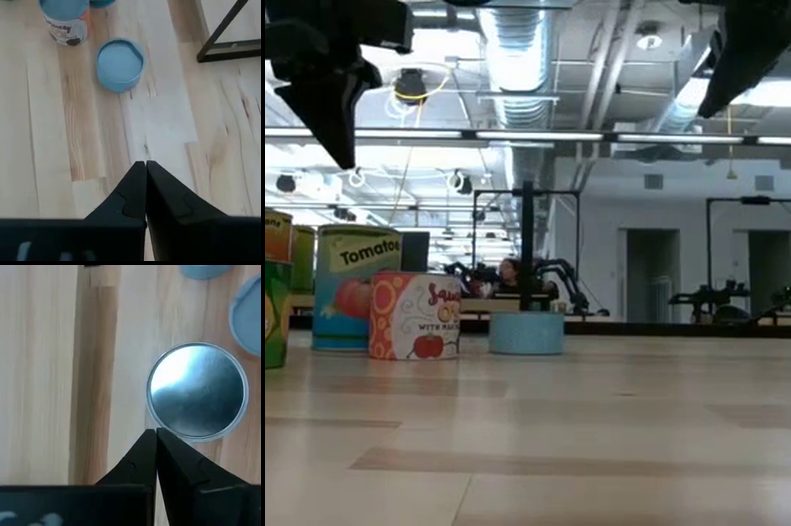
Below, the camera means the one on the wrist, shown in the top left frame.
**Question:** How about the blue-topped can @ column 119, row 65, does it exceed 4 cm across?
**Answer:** Yes

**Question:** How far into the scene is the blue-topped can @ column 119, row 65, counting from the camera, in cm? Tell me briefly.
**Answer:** 31.0 cm or so.

